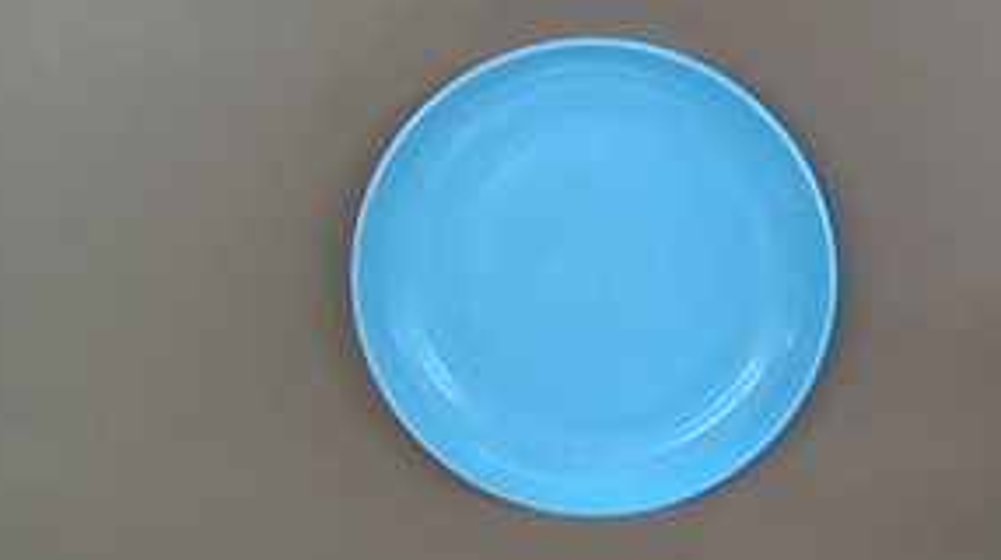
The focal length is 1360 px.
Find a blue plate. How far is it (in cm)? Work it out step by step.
Position in the image: (596, 236)
Edge pixels: (355, 276), (834, 276)
Span in the image = 834 - 355 = 479 px
True span ≈ 20.0 cm
Distance from the camera = focal length · true span / span in the image = 1360 · 20.0 / 479 = 56.8 cm
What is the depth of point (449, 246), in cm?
57.1
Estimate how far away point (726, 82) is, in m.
0.55
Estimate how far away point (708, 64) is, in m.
0.56
